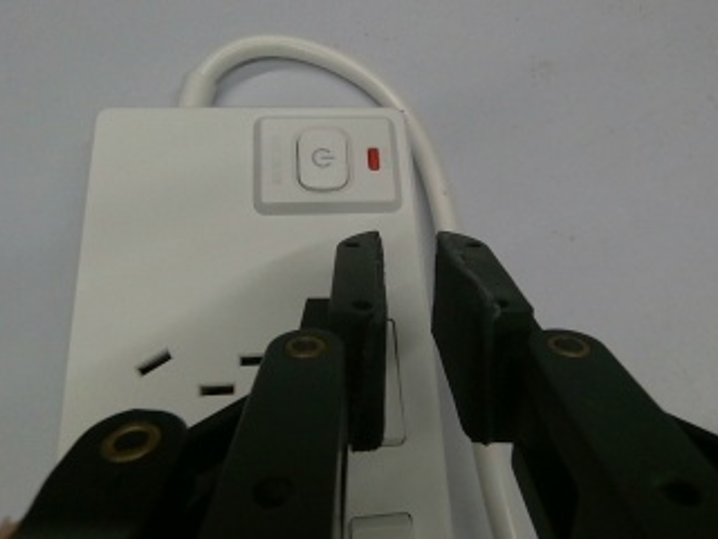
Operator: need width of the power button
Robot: 0.5 in
